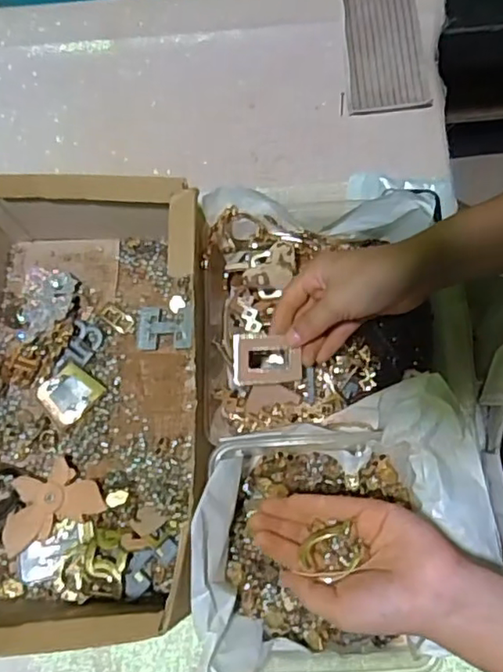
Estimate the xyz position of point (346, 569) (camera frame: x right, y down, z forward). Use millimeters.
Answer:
(63, 148, 386)

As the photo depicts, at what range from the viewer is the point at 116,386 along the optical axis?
549mm

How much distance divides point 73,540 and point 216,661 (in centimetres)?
16.0

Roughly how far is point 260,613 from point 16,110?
0.525 meters

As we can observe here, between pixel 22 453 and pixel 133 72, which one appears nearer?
pixel 22 453

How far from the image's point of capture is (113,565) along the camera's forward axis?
0.502 meters

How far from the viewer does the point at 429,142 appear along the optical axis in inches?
22.32

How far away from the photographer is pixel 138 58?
2.049 feet

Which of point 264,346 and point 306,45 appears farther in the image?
point 306,45

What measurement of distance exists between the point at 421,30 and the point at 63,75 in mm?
372

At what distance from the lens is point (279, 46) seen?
0.606 metres

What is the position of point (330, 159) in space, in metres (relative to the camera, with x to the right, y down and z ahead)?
(0.081, -0.177, 0.579)

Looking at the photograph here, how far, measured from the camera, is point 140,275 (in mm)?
568

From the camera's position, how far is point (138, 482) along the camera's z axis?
20.41 inches

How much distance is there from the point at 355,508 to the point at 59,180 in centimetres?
34.1

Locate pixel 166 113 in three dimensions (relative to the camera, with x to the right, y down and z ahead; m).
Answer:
(-0.083, -0.226, 0.601)

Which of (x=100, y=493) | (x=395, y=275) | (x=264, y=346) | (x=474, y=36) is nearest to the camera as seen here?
(x=395, y=275)

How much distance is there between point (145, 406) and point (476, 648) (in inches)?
12.68

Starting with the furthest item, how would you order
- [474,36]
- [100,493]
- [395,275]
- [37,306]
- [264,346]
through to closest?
1. [474,36]
2. [37,306]
3. [100,493]
4. [264,346]
5. [395,275]

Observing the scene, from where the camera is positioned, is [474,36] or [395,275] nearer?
[395,275]

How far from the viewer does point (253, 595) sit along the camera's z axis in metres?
0.454

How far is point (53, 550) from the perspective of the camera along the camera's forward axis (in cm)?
51.2

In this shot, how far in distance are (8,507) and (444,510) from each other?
35.2 centimetres
